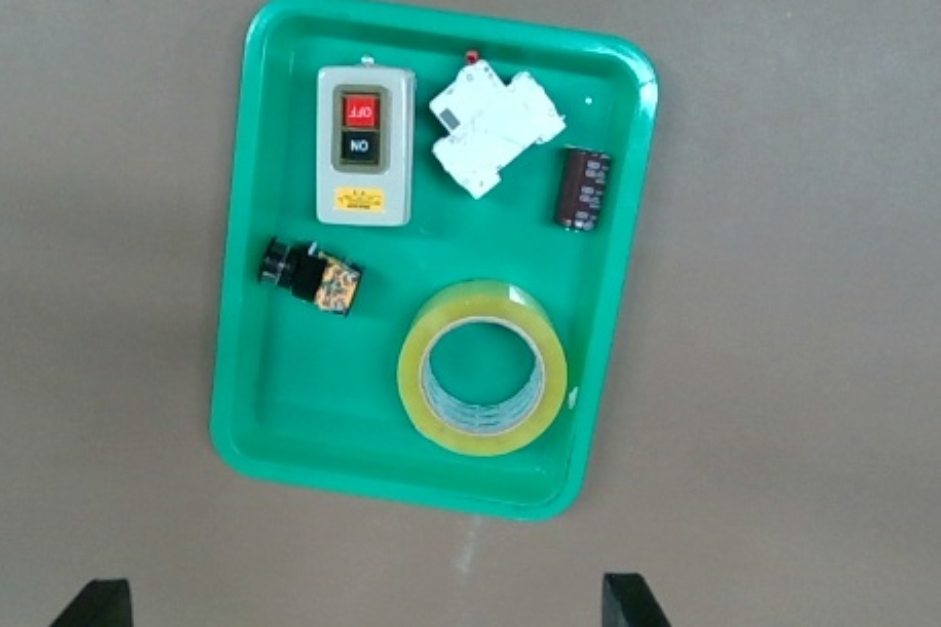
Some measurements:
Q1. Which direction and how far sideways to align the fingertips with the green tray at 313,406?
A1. From here, 7.0 cm to the left.

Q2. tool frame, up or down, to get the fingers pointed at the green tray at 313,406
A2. You'd move down.

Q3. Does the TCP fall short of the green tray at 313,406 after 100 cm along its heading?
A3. no

